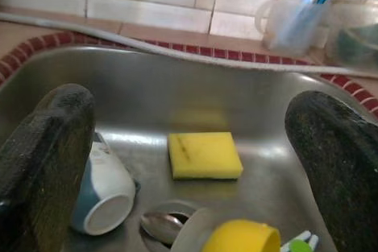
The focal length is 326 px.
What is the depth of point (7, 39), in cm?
37.1
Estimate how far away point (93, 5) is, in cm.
47.7
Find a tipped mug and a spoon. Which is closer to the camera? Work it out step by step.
Tipped mug: at (103, 191), depth ~ 31.7 cm
Spoon: at (164, 226), depth ~ 36.4 cm
Depths: 31.7 < 36.4
Closer: tipped mug
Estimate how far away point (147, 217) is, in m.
0.369
